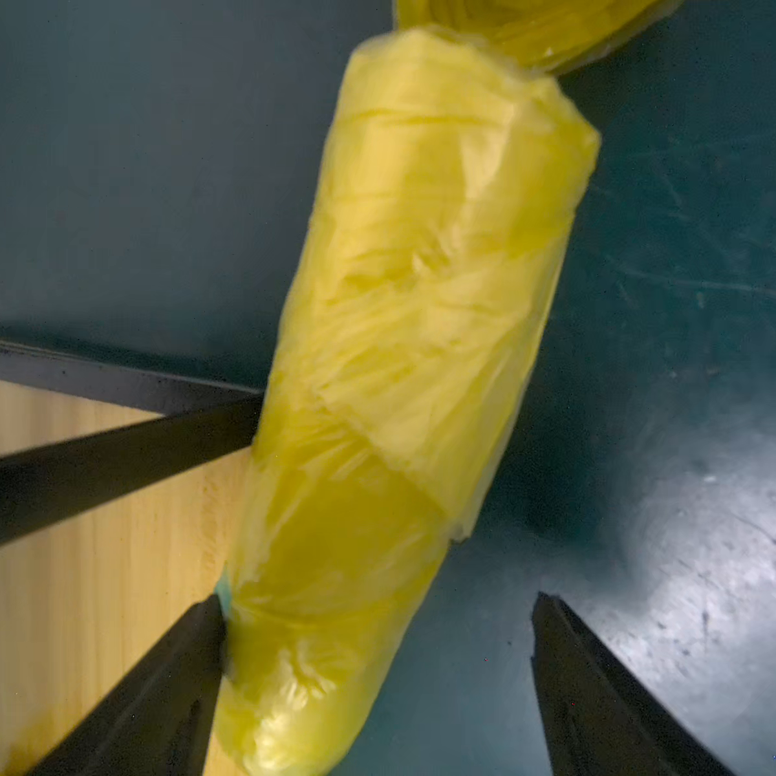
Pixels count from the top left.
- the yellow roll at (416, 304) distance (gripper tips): 67 millimeters.
